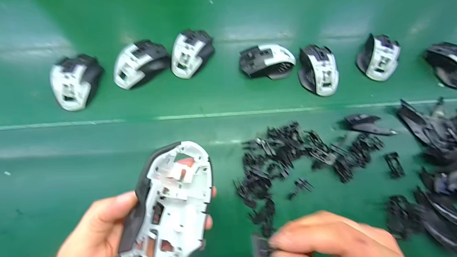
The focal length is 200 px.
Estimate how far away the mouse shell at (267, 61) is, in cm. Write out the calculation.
Edge pixels: (239, 61), (296, 61)
Actual size ≈ 11.7 cm
Apparent size = 296 - 239 = 57 px
Depth = focal length * actual size / apparent size = 200 * 11.7 / 57 = 41.1 cm
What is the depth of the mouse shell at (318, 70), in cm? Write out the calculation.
Edge pixels: (318, 46), (318, 95)
Actual size ≈ 10.0 cm
Apparent size = 95 - 46 = 49 px
Depth = focal length * actual size / apparent size = 200 * 10.0 / 49 = 40.8 cm
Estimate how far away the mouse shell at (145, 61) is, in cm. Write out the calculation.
Edge pixels: (114, 82), (164, 46)
Actual size ≈ 12.1 cm
Apparent size = sqrt((164 - 114)^2 + (82 - 46)^2) = 62 px
Depth = focal length * actual size / apparent size = 200 * 12.1 / 62 = 39.0 cm
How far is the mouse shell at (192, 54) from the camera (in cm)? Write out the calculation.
Edge pixels: (190, 29), (190, 78)
Actual size ≈ 10.2 cm
Apparent size = 78 - 29 = 49 px
Depth = focal length * actual size / apparent size = 200 * 10.2 / 49 = 41.6 cm
